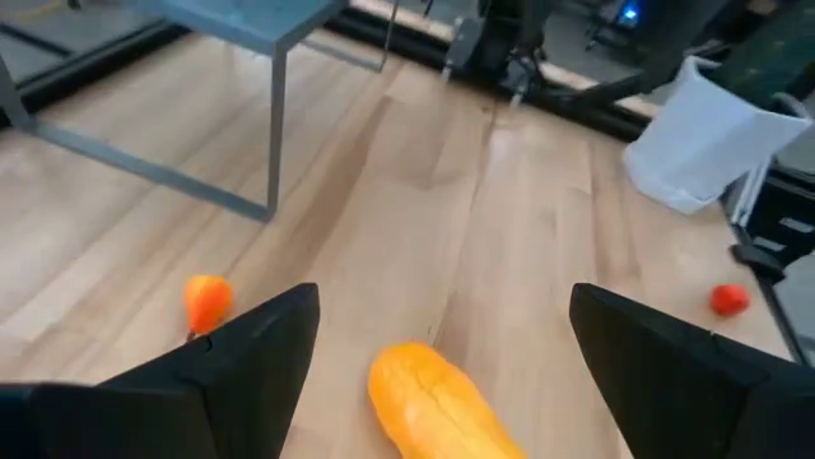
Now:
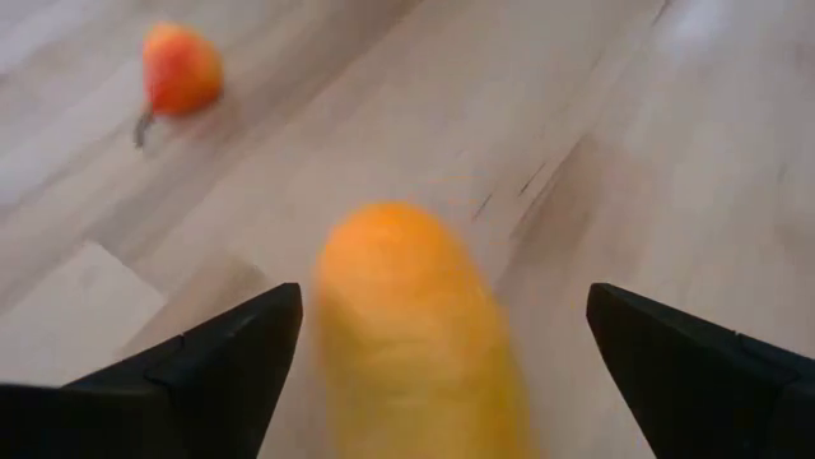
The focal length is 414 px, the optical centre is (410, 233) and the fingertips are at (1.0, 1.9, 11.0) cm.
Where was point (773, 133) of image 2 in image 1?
[542, 275]
